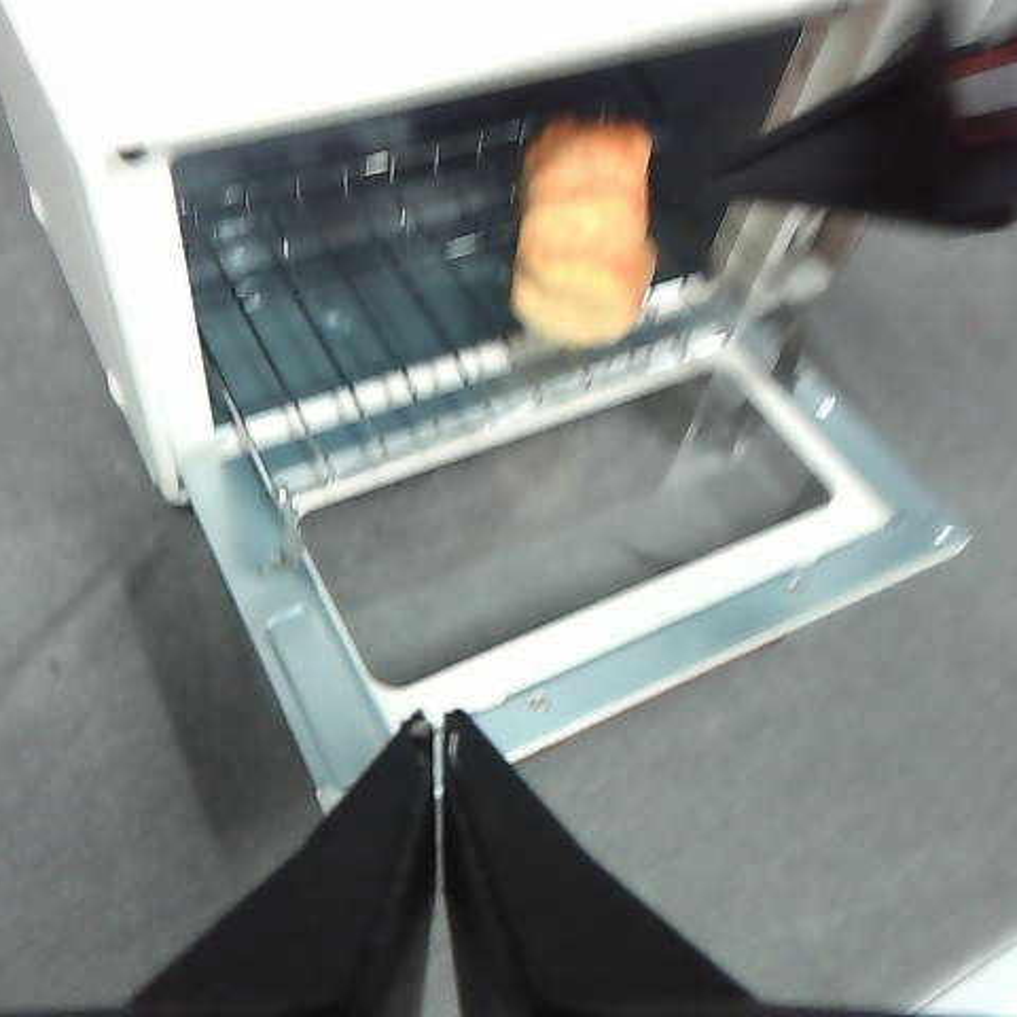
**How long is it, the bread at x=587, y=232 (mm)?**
About 90 mm.

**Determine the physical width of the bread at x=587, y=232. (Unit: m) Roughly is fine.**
About 0.05 m.

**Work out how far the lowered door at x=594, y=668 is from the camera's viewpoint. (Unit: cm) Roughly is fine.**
About 36 cm.

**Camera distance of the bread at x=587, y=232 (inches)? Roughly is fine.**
About 15 in.

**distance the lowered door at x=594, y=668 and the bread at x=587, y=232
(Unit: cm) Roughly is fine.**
About 17 cm.

